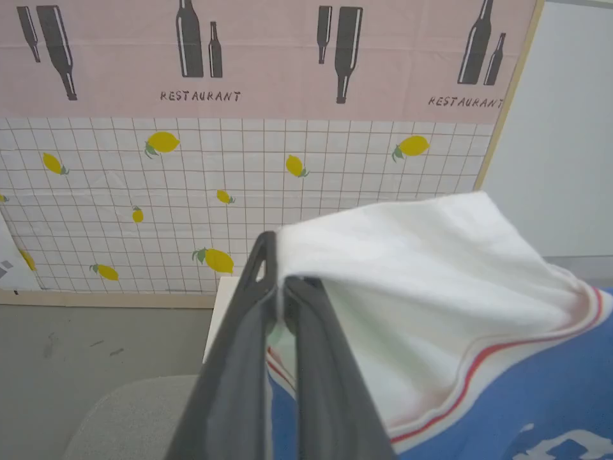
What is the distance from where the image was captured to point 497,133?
776 millimetres

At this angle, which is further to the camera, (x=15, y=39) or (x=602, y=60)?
(x=602, y=60)

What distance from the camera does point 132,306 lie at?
0.94 meters

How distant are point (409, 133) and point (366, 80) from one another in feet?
0.54

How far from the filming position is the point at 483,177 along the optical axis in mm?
833

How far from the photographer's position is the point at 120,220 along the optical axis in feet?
2.52

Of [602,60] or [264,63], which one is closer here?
[264,63]

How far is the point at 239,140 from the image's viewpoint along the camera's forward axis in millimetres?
696

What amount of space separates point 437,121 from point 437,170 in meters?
0.12

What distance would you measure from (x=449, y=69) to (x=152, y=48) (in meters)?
0.62

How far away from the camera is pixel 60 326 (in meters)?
0.87

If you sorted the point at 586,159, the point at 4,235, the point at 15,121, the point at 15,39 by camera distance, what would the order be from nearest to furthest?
1. the point at 15,39
2. the point at 15,121
3. the point at 4,235
4. the point at 586,159

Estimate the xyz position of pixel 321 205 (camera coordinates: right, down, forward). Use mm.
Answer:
(38, -65, 815)

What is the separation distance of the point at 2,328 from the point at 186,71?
96.5 centimetres

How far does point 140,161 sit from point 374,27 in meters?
0.58

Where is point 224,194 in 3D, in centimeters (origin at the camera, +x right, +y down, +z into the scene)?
(-20.6, -9.1, 76.5)

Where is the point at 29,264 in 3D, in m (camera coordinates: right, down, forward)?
(-0.813, 0.105, 0.811)

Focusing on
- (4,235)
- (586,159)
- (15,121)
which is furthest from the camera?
(586,159)

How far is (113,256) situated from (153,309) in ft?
0.74

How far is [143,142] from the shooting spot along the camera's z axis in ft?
2.18

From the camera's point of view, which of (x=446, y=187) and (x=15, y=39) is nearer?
(x=15, y=39)

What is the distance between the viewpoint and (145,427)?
0.38 meters

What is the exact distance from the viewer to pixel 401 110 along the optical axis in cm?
71.2
